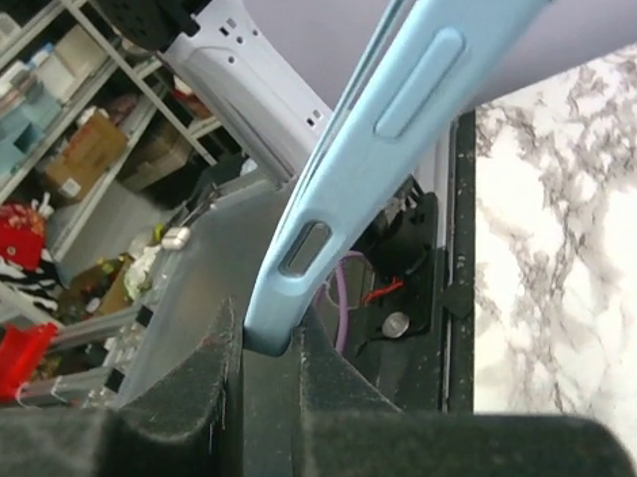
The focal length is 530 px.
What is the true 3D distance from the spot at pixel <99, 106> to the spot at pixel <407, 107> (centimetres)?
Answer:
278.7 cm
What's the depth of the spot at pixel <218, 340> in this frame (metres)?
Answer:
0.111 m
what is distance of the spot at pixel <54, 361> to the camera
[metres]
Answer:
0.956 m
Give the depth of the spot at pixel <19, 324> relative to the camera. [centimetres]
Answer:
197.0 cm
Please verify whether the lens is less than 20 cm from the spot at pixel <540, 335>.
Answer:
no
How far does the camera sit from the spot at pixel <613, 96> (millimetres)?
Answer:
589 mm
